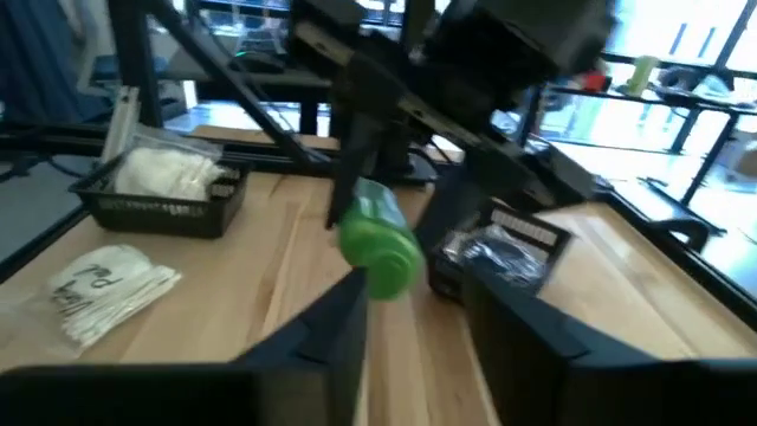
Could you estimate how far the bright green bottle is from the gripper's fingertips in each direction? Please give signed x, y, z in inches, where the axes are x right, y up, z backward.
-0.5, 0.2, -1.5

